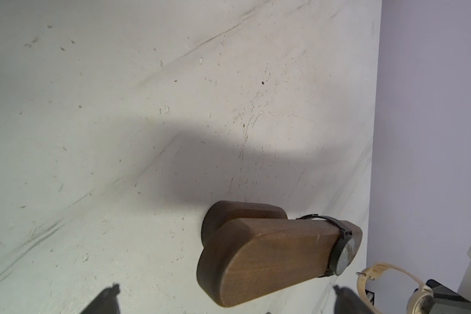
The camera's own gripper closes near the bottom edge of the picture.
the stand seen at (270, 257) left or right of hand: right
the stand seen at (270, 257) forward separation from fingertips along the approach axis (millimetres): 76
